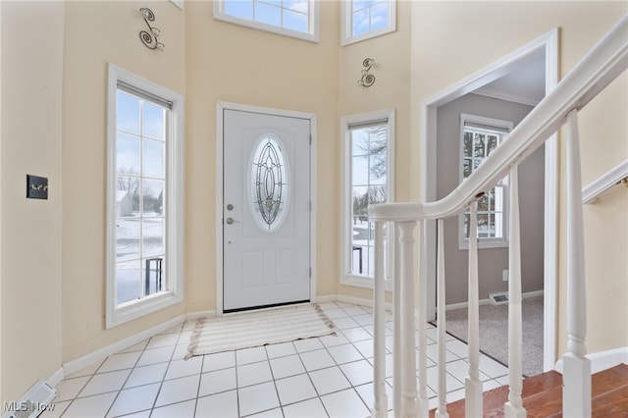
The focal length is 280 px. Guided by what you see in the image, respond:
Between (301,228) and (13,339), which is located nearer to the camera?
(13,339)

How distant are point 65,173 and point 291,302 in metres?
2.23

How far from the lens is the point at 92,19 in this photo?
1.98 meters

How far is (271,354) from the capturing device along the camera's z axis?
207 centimetres

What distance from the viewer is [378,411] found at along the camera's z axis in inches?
38.9

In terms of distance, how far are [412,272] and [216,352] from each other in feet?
5.95

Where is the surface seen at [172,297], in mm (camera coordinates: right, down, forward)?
(-1277, 800, 2559)

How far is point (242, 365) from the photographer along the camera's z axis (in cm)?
194

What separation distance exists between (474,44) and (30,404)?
138 inches

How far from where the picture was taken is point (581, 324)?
0.56m

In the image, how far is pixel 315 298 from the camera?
3.18 m

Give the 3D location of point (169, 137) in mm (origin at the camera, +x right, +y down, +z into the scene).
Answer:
(-1329, -653, 2607)

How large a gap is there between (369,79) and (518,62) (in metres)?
1.52

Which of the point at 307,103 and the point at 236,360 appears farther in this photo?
the point at 307,103

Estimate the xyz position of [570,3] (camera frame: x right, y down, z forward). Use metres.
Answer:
(1.35, -1.08, 1.49)

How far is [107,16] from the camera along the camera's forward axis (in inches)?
81.0

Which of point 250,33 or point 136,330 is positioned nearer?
point 136,330

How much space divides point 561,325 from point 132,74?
10.7ft

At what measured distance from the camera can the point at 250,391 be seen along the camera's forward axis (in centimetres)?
166

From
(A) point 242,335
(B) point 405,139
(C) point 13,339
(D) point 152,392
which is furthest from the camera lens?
(B) point 405,139

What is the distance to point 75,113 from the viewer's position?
1891 mm

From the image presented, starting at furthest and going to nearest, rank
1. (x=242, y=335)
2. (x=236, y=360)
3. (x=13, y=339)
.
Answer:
(x=242, y=335), (x=236, y=360), (x=13, y=339)

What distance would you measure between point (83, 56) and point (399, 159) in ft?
8.74
